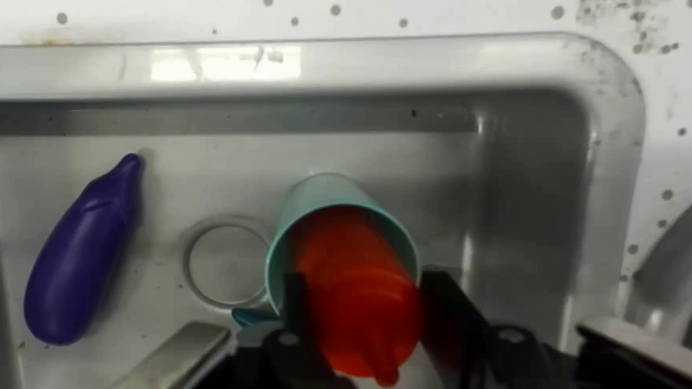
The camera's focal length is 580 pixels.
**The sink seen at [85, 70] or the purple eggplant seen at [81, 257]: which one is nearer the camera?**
The nearer one is the sink.

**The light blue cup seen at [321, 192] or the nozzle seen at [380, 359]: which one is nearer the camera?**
The nearer one is the nozzle.

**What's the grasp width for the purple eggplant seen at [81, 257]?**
Probably around 3.1cm.

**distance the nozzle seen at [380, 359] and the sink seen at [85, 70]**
Roughly 11.6cm in a straight line.

